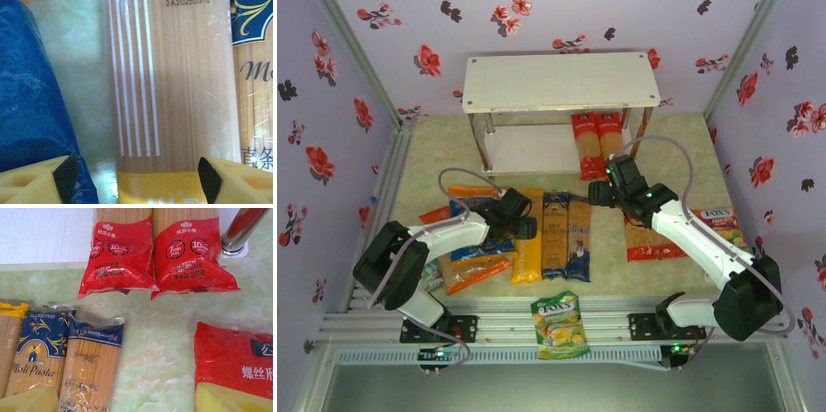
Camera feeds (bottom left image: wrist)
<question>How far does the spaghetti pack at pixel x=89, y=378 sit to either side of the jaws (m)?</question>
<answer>Left: 0.044 meters.</answer>
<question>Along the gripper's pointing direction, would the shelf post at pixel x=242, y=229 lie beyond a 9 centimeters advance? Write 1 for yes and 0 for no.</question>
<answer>1</answer>
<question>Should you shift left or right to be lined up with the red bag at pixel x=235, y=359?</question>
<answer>Right.</answer>
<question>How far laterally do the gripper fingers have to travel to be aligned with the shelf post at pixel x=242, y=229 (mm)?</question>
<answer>Right: 117 millimeters.</answer>
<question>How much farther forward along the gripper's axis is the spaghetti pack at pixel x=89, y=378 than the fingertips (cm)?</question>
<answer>Around 11.0 centimeters.</answer>
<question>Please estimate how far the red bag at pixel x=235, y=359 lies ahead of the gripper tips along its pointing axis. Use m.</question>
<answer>Around 0.102 meters.</answer>
